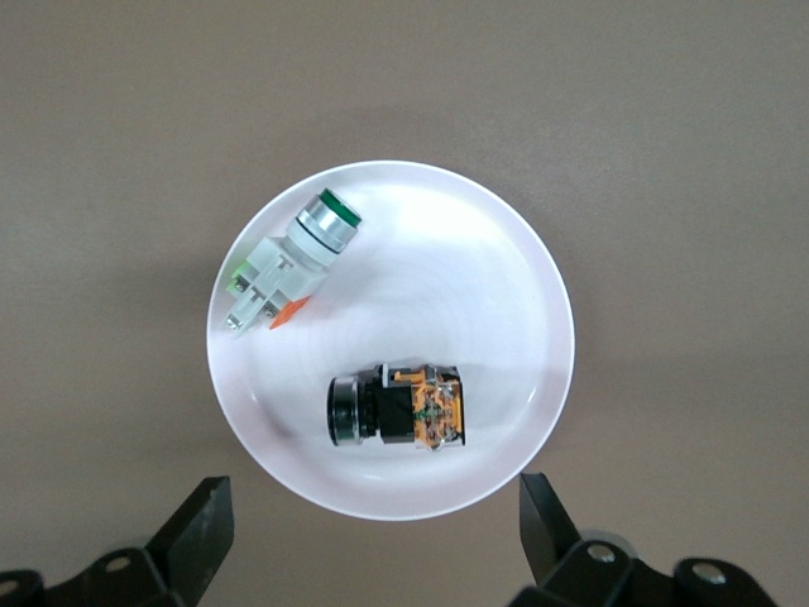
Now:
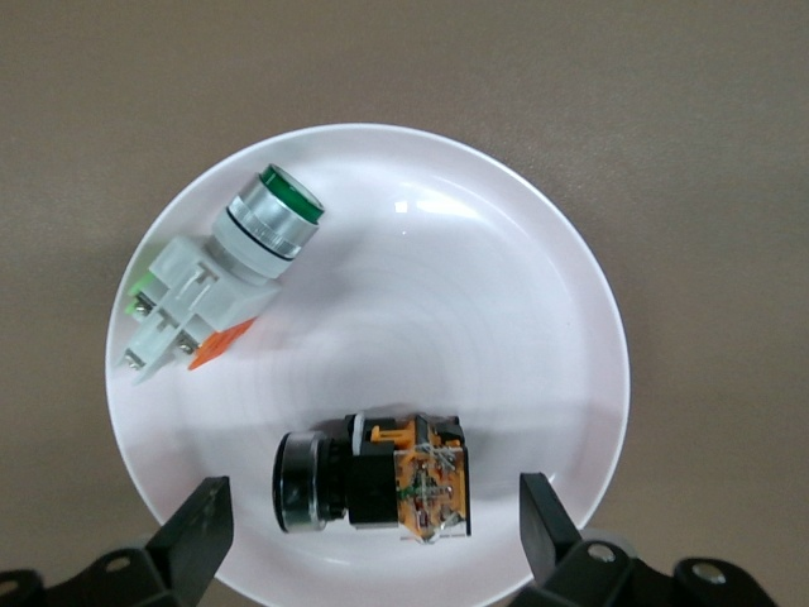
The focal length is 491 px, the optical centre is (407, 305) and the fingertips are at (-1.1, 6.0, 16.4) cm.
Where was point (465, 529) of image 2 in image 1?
[461, 441]
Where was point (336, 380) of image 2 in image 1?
[369, 339]
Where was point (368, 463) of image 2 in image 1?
[393, 393]
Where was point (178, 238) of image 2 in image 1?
[265, 237]
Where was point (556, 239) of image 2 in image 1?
[523, 238]
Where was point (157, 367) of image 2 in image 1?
[249, 327]
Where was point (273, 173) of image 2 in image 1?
[328, 194]
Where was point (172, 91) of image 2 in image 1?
[251, 136]
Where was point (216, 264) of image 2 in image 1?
[290, 256]
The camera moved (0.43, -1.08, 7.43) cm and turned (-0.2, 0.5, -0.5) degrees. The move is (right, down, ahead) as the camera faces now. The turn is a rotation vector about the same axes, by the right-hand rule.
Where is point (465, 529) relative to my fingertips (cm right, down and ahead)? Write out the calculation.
Same point in image 1: (461, 441)
Lens distortion: small
Without the rotation = (461, 441) rotated by (0.2, -0.5, 0.5) degrees = (455, 439)
Shift in y = 439 - 529 = -90 px
Pixels from centre = 439 - 305 = 134 px
Depth = (focal length * move down - pixels from centre * move ahead) / shift = (491 * (-1.08) - 134 * 7.43) / (-90) = (-530.28 - 995.62) / (-90) = -1525.9 / (-90) = 17.0 cm
Right of the camera = (x - centre x) * depth / focal length = (465 - 407) * 17.0 / 491 = 2.0 cm
Down from the camera = (y - centre y) * depth / focal length = (529 - 305) * 17.0 / 491 = 7.8 cm
Offset = (right, down, depth) - fingertips = (2.0, 7.8, 17.0) - (-1.1, 6.0, 16.4) = (3.1, 1.8, 0.6) cm
Between the fingers? no
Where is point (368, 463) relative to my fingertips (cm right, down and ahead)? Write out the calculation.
Same point in image 1: (393, 393)
Lens distortion: small
Without the rotation = (393, 393) rotated by (0.2, -0.5, 0.5) degrees = (388, 391)
Shift in y = 391 - 463 = -72 px
Pixels from centre = 391 - 305 = 86 px
Depth = (focal length * move down - pixels from centre * move ahead) / shift = (491 * (-1.08) - 86 * 7.43) / (-72) = (-530.28 - 638.98) / (-72) = -1169.26 / (-72) = 16.2 cm
Right of the camera = (x - centre x) * depth / focal length = (368 - 407) * 16.2 / 491 = -1.3 cm
Down from the camera = (y - centre y) * depth / focal length = (463 - 305) * 16.2 / 491 = 5.2 cm
Offset = (right, down, depth) - fingertips = (-1.3, 5.2, 16.2) - (-1.1, 6.0, 16.4) = (-0.2, -0.8, -0.2) cm
Between the fingers? yes
